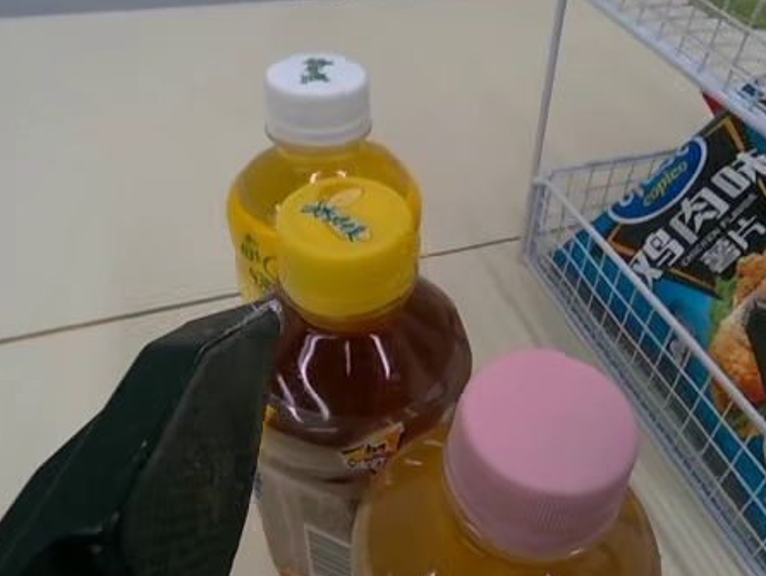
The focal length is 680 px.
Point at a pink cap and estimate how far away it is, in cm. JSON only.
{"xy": [536, 449], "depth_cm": 9.8}
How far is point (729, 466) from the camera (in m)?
0.257
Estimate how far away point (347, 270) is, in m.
0.135
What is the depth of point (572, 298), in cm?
33.5
